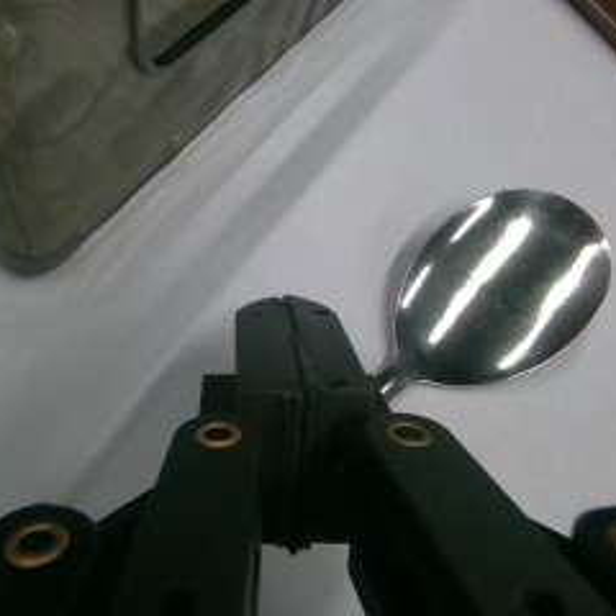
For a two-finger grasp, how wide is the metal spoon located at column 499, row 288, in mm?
43 mm
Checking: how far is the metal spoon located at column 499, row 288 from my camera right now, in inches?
4.5 in
